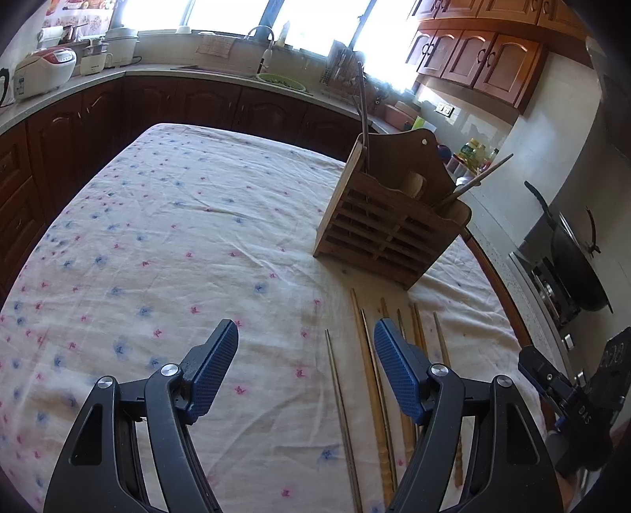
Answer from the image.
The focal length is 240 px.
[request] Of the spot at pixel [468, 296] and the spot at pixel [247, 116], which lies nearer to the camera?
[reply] the spot at pixel [468, 296]
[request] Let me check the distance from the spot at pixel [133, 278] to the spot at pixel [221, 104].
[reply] 119.6 cm
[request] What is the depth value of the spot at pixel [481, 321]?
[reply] 32.3 cm
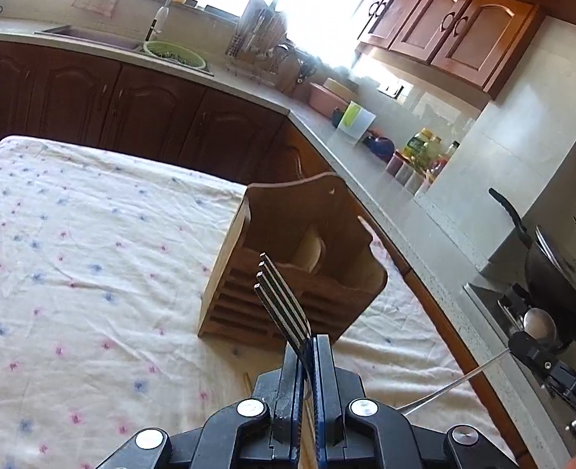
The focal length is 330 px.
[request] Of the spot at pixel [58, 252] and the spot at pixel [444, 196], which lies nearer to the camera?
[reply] the spot at pixel [58, 252]
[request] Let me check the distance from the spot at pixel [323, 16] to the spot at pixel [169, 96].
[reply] 121.6 cm
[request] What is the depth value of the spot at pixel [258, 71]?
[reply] 153.5 cm
